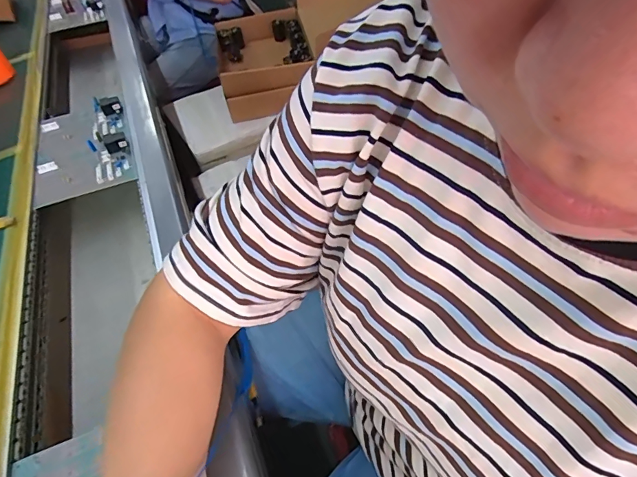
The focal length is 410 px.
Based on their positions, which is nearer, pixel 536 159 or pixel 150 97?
pixel 536 159

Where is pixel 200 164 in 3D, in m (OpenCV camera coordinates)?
(-0.292, -0.183, 1.019)

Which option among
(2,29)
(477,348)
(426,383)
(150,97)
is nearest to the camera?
(477,348)

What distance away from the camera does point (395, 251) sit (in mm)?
238

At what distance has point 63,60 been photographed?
3.530 ft

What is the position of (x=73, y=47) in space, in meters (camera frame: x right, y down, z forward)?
(-0.651, -0.509, 1.092)

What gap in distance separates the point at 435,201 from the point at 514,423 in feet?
0.393

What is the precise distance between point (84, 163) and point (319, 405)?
49.7cm

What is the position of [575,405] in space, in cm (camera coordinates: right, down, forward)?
(11.8, 7.7, 18.9)

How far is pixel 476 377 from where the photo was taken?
221 millimetres

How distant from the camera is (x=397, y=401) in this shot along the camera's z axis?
261 mm

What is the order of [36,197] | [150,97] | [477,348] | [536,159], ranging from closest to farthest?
[536,159], [477,348], [36,197], [150,97]

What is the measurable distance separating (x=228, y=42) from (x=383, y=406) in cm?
117.0

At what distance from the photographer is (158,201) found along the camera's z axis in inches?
22.00

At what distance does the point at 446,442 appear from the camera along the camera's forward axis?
0.775ft

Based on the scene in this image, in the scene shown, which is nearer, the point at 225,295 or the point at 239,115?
the point at 225,295

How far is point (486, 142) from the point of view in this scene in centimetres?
20.2

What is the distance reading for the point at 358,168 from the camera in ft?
0.782

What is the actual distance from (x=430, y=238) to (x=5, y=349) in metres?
0.447

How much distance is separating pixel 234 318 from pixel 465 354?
16.6cm

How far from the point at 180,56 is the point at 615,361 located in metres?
1.403

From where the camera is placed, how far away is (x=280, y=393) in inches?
21.81

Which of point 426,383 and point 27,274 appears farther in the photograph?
point 27,274
